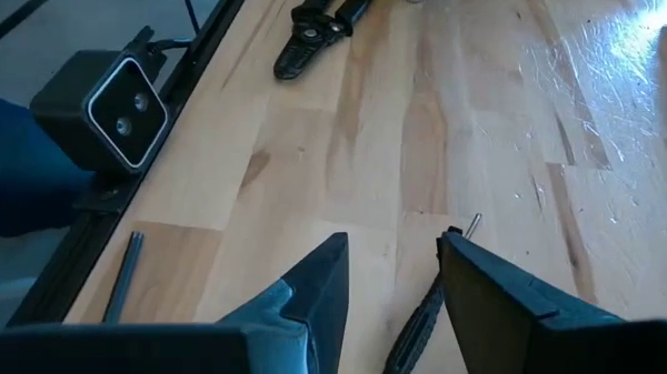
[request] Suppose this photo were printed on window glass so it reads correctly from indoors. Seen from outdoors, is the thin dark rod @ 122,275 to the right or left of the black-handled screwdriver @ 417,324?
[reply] Right.
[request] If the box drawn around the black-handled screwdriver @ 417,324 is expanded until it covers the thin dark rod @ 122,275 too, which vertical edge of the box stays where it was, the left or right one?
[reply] Right.
